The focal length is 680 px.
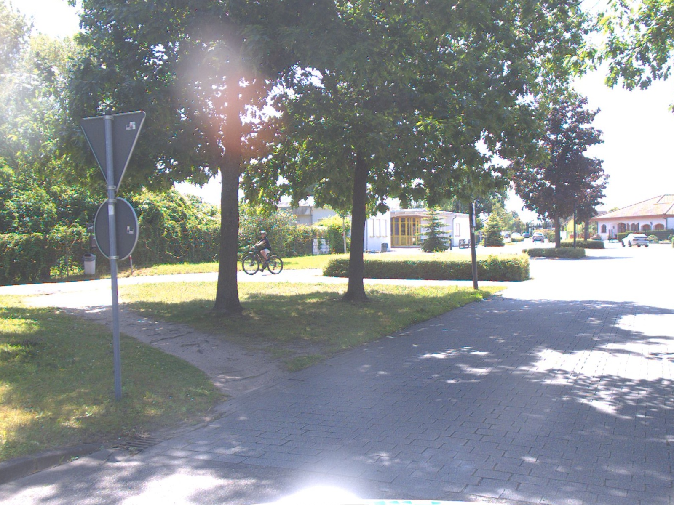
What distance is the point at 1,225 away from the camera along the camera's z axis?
26.7 meters

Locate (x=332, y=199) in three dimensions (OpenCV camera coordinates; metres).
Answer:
(-0.11, -1.21, 16.18)

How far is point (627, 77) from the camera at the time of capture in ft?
38.1

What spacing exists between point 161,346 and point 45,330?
2.24 meters

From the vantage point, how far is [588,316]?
41.1 ft

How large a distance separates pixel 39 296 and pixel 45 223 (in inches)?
401

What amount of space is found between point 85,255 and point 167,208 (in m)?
5.69

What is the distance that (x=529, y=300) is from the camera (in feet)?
53.8

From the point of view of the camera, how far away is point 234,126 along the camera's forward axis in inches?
499

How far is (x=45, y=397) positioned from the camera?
22.4ft

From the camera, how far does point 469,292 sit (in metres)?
18.0

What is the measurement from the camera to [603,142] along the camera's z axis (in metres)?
43.1

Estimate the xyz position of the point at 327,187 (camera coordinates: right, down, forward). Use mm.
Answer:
(-241, -1509, 16626)

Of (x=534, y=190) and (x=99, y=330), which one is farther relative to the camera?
(x=534, y=190)

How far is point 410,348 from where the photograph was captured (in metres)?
9.67

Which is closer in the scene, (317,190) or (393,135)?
(393,135)

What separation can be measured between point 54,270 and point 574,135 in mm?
31509

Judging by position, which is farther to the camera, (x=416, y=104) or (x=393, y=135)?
(x=416, y=104)

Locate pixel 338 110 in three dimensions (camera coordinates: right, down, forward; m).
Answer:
(0.04, -2.61, 13.04)

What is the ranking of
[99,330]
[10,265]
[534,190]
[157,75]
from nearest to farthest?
[157,75] → [99,330] → [10,265] → [534,190]

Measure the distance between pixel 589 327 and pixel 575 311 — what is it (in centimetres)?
208

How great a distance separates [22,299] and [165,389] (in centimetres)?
1157

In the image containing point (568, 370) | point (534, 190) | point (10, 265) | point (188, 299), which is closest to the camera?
point (568, 370)
